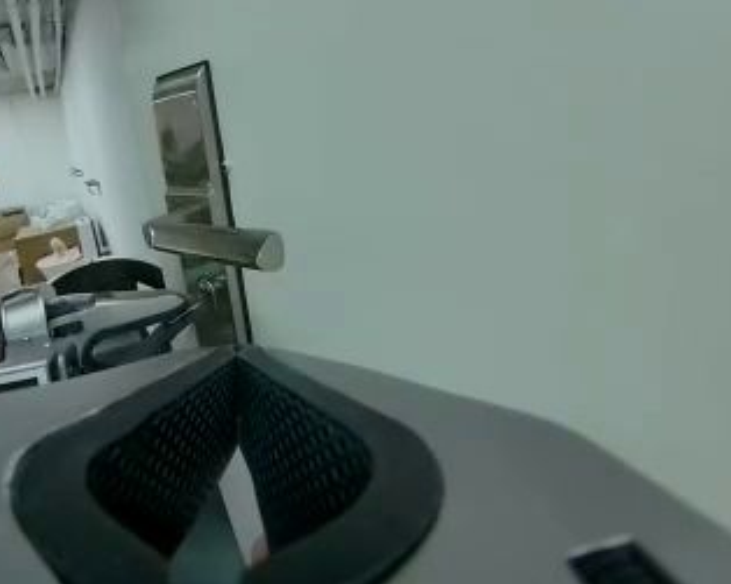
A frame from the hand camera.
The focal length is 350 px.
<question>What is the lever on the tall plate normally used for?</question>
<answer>Opening a door</answer>
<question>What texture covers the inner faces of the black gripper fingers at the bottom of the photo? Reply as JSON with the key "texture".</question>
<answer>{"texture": "rows of small raised bumps"}</answer>
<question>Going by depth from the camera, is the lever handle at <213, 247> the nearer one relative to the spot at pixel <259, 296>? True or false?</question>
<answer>True</answer>
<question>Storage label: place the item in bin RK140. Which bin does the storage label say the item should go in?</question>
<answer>The item should go in bin RK140.</answer>
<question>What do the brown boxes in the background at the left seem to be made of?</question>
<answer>Cardboard</answer>
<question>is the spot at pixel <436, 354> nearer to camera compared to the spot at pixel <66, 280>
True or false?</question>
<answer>True</answer>
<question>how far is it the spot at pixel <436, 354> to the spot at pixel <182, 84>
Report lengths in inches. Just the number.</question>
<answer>10.4</answer>
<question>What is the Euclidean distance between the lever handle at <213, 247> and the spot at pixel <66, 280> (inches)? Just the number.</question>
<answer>45.7</answer>
